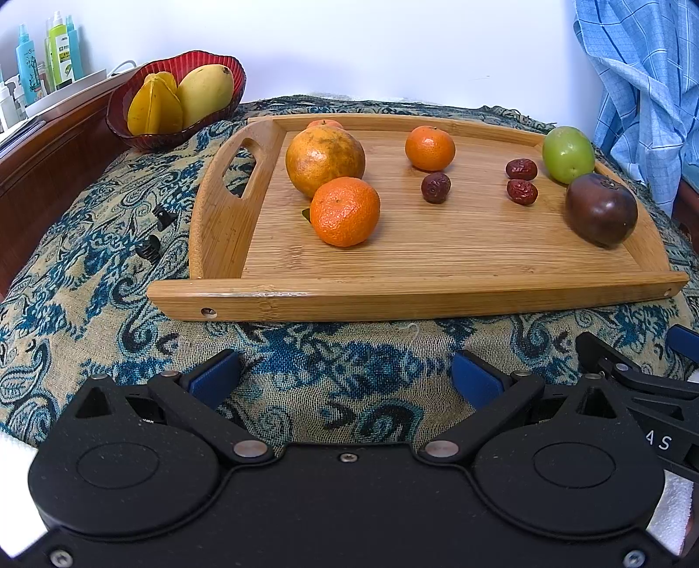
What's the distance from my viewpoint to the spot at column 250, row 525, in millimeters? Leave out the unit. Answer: 40
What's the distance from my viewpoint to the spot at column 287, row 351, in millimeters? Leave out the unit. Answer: 148
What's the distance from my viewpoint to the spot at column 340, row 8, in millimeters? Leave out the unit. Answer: 449
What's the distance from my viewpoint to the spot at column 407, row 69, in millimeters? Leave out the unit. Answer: 533
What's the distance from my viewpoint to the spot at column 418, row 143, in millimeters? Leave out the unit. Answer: 241
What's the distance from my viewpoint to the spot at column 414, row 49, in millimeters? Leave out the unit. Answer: 504
